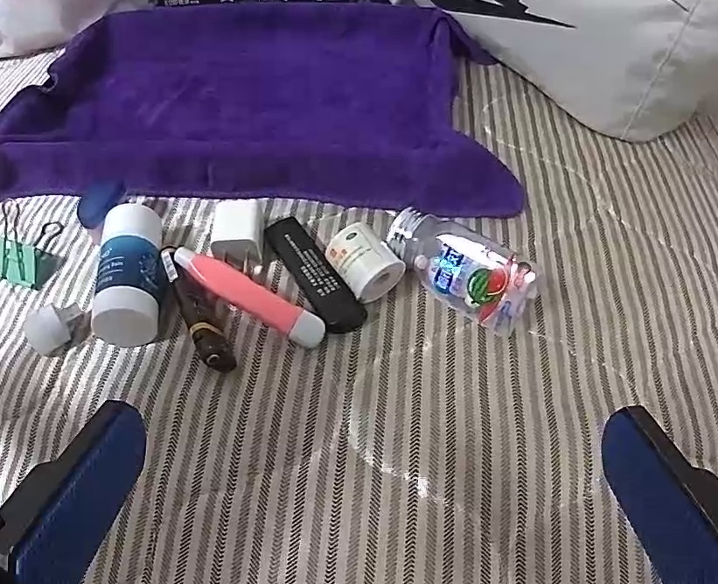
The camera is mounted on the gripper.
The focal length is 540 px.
Input: What's the range from the camera to the spot at [35, 207] (meters)? Answer in JSON.
Output: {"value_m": 0.335}
Input: What's the range from the camera to the spot at [642, 235] (meters)? Answer in JSON.
Output: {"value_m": 0.306}
Input: What's the range from the camera to the spot at [664, 538] (meters)? Answer in JSON.
Output: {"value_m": 0.078}
